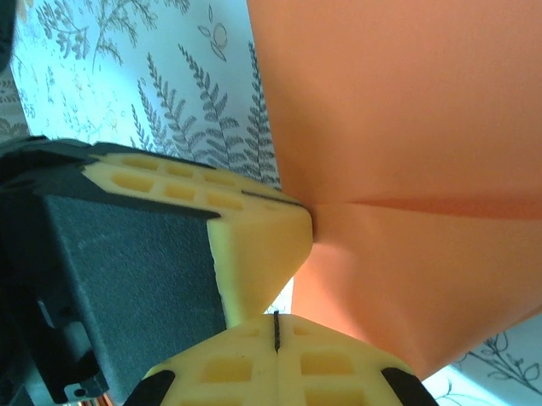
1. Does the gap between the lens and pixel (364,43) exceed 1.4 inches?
Yes
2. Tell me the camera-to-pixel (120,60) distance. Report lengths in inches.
6.9
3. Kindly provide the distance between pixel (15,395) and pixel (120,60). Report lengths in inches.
6.1
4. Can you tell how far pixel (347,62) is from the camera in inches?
3.2
